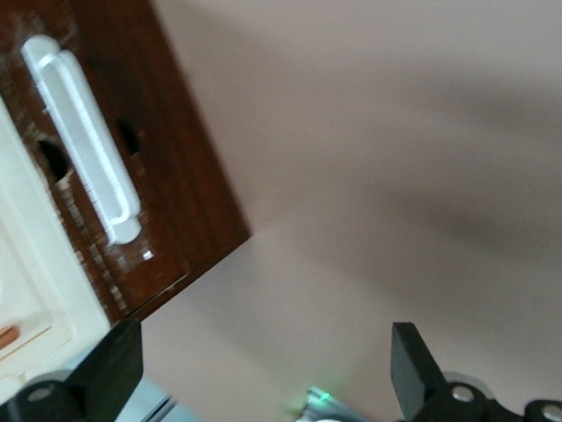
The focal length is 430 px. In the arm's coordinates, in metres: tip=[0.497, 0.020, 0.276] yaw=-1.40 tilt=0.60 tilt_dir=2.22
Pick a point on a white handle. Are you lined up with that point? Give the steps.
White handle: at (55, 67)
Going straight down, the gripper lands at: (438, 117)
Offset right in the picture ≈ -0.318 m
Offset up in the picture ≈ 0.043 m
Picture right, in the arm's axes = (cos(yaw), sin(yaw)) = (cos(-1.40), sin(-1.40)) = (0.170, -0.985)
Picture up, in the arm's axes = (-sin(yaw), cos(yaw)) = (0.985, 0.170)
Move = offset right × picture right + offset up × picture up = -0.318 × (0.170, -0.985) + 0.043 × (0.985, 0.170) = (-0.012, 0.321) m
New position = tip + move = (0.497, 0.020) + (-0.012, 0.321) = (0.485, 0.341) m
Distance to move = √((-0.012)² + 0.321²) = 0.321 m
Lined up (within 0.02 m)? 0.321 ≥ 0.02, so no
